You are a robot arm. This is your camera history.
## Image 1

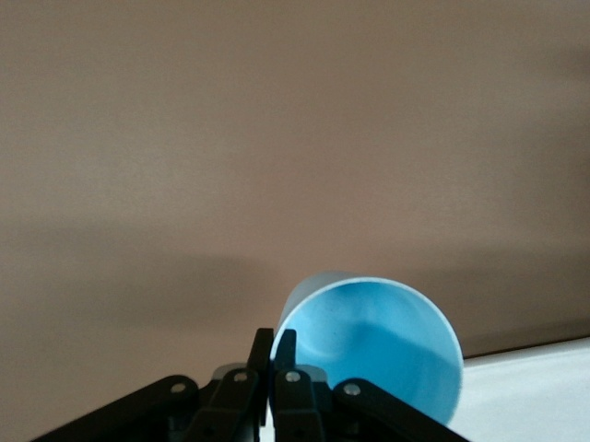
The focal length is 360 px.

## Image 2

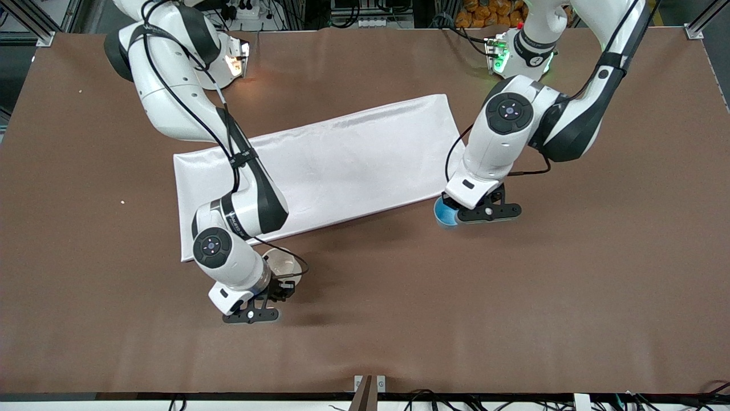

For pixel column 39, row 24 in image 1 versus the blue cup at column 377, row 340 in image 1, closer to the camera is the blue cup at column 377, row 340 in image 1.
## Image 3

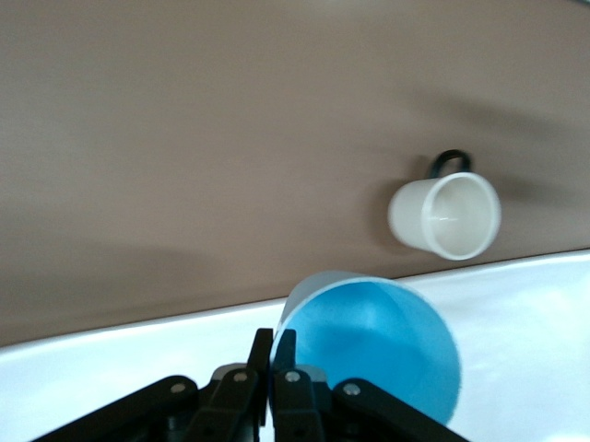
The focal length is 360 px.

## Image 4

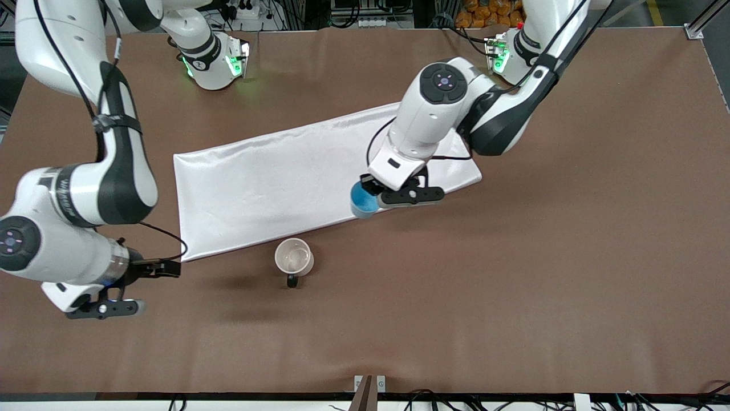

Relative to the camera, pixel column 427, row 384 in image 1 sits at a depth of 158 mm.
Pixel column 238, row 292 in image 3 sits 417 mm from the camera.
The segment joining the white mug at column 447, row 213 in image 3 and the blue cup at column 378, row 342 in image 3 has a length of 313 mm.
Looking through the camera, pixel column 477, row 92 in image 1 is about 354 mm away.
